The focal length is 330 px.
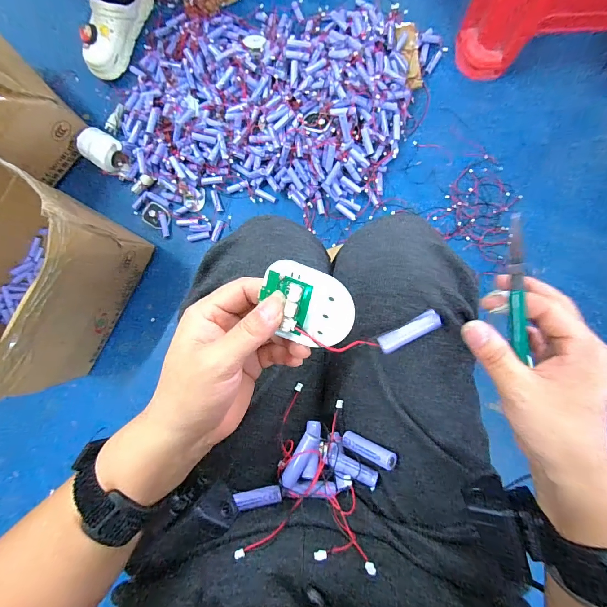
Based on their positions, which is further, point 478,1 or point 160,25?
point 160,25

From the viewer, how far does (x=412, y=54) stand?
0.71 meters

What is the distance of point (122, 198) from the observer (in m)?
0.80

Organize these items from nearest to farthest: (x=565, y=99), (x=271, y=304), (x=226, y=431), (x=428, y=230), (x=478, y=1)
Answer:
(x=271, y=304) < (x=226, y=431) < (x=428, y=230) < (x=478, y=1) < (x=565, y=99)

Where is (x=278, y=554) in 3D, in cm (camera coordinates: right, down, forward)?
(-2.0, 20.0, 26.6)

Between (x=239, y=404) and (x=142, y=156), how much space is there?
0.68 metres

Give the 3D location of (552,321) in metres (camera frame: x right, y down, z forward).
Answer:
(0.153, 0.011, 0.205)

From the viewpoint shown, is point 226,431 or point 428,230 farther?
point 428,230

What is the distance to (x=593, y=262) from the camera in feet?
2.28

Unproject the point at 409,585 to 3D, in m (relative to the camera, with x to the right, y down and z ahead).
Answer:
(0.082, 0.219, 0.260)

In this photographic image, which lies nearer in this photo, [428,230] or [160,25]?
[428,230]

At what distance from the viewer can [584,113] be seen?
27.62 inches

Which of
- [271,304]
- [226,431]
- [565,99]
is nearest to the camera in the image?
[271,304]

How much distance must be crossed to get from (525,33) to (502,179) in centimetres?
25.2

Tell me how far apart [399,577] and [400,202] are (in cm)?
64.4

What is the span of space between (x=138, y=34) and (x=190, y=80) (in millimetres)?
200

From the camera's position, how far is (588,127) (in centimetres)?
70.3

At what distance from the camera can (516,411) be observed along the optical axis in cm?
19.9

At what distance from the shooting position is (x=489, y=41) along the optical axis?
0.66 metres

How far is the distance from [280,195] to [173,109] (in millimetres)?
295

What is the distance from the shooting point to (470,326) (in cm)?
21.3

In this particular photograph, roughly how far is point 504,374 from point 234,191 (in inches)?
26.86

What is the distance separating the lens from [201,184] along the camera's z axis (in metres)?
0.75
